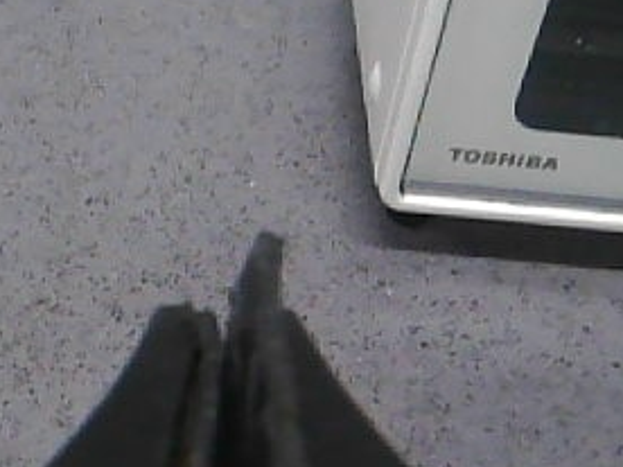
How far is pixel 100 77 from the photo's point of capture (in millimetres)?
510

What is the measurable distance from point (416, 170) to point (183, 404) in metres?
0.327

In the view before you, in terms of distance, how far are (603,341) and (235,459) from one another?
345 millimetres

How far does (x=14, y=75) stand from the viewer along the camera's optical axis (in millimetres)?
502

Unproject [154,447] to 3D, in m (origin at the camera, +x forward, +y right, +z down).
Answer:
(0.089, -0.012, 0.017)

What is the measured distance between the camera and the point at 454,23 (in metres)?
0.378

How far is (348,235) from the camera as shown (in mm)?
455

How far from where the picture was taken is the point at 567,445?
394 millimetres

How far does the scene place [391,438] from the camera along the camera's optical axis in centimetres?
38.4

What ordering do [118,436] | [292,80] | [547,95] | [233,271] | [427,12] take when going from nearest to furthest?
[118,436] → [427,12] → [547,95] → [233,271] → [292,80]

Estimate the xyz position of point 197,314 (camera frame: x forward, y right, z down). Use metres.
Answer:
(0.121, -0.012, 0.009)

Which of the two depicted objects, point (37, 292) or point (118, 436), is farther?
point (37, 292)

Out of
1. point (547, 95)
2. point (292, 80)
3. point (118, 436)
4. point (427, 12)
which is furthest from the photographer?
point (292, 80)

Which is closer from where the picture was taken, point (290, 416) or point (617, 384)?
point (290, 416)

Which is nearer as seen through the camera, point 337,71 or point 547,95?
point 547,95

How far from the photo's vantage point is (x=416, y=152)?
416mm

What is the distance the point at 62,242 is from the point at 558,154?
192 millimetres

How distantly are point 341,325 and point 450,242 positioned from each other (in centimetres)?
6.9

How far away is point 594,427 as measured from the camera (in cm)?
40.1

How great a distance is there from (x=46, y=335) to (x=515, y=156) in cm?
18.4

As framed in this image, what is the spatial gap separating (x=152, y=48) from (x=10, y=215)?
0.136 meters

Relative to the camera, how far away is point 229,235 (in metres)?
0.445

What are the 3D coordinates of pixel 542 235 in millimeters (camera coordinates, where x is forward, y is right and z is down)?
(472, 96, 0)
